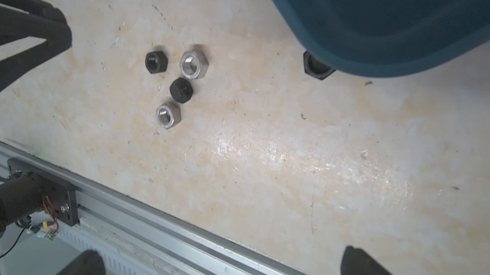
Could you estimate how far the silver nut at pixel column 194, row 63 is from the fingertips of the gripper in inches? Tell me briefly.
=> About 7.0 inches straight-line.
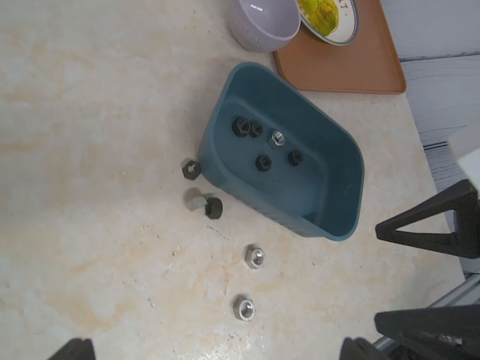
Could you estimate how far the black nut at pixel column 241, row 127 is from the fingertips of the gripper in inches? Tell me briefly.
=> About 12.9 inches straight-line.
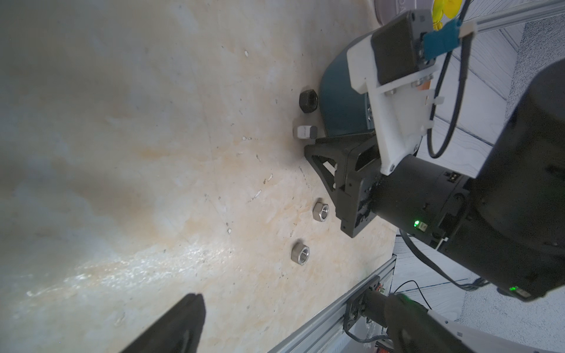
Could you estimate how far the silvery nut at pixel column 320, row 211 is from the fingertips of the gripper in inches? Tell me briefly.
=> About 7.2 inches straight-line.
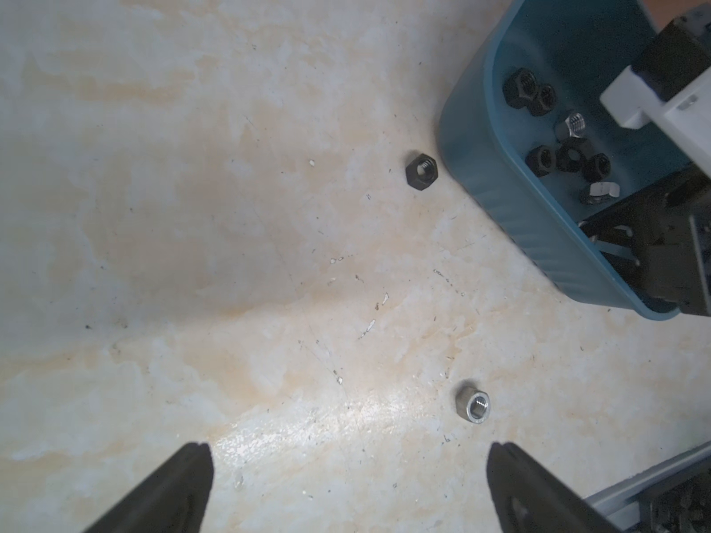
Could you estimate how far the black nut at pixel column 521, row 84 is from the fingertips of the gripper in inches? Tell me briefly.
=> About 11.7 inches straight-line.
